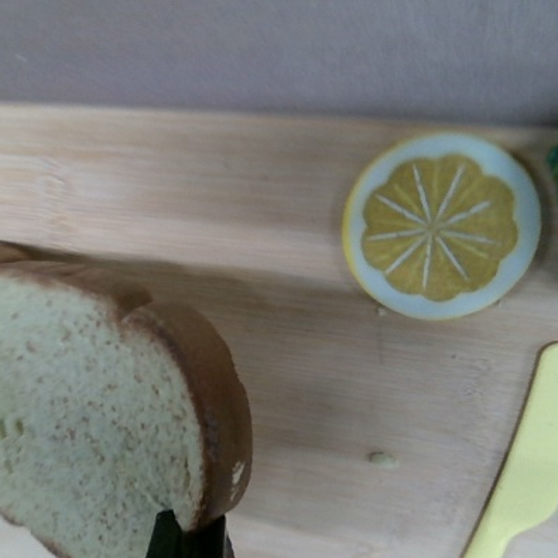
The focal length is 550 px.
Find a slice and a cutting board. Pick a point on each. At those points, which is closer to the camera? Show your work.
Slice: pixel (442, 215), depth ≈ 16.9 cm
Cutting board: pixel (386, 413), depth ≈ 20.6 cm
Comparison: 16.9 < 20.6
Closer: slice
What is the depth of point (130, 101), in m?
0.189
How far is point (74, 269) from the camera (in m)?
0.182
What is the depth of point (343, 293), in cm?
19.1
